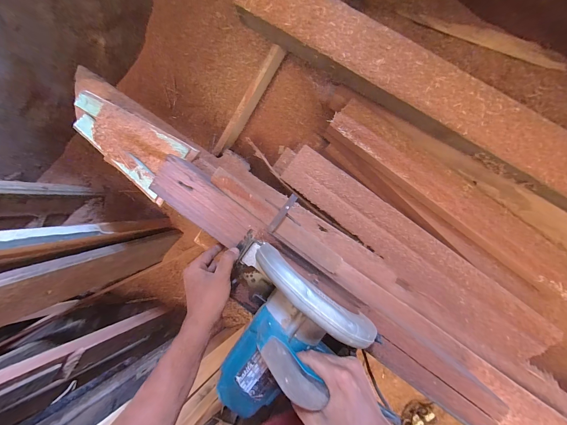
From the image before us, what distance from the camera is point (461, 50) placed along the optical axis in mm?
946

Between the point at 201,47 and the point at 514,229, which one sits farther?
the point at 201,47

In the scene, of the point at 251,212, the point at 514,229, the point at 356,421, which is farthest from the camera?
the point at 514,229

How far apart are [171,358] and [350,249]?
43.1 centimetres

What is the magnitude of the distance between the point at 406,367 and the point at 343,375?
23.4 centimetres

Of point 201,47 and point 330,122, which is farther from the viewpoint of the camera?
point 201,47

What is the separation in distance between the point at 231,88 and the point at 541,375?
1228mm

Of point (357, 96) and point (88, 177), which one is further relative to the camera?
point (88, 177)

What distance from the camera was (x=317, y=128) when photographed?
834 millimetres

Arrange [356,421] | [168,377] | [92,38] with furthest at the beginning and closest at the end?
1. [92,38]
2. [168,377]
3. [356,421]

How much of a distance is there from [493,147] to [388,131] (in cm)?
22.6

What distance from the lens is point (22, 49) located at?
69.9cm

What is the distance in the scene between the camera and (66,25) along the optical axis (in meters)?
0.768

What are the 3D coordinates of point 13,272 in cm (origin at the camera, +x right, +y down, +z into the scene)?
(-55.6, 12.3, 51.3)

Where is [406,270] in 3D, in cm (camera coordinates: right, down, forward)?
(30.4, 14.4, 61.6)

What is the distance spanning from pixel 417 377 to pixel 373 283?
0.578 feet

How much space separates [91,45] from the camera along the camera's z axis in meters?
0.865

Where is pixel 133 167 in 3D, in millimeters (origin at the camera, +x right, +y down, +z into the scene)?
(-314, -95, 523)

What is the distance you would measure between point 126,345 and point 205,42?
130.0 cm

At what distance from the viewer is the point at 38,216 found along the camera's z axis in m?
0.763

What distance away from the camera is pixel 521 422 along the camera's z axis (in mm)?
557

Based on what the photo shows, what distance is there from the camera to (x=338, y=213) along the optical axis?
631 mm

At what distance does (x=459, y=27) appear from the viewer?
95.0 cm
